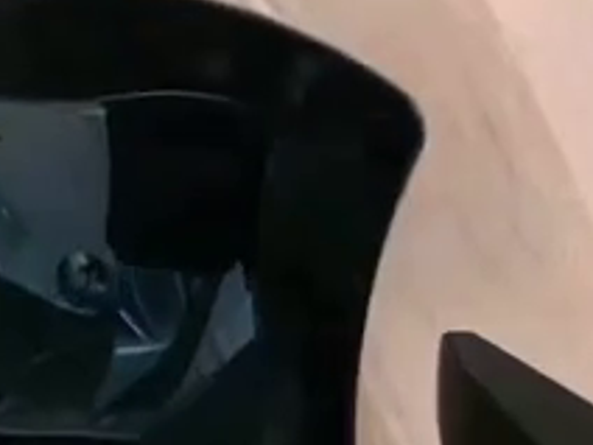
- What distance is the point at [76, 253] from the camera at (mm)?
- Close to 100 mm.
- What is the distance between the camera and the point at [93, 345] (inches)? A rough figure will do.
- About 4 in.
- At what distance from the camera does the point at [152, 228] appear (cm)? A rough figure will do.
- Maybe 10 cm.
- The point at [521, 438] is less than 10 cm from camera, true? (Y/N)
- Y
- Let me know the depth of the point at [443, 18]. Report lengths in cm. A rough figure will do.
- Looks like 11 cm.
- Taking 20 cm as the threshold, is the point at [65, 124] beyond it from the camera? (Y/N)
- N
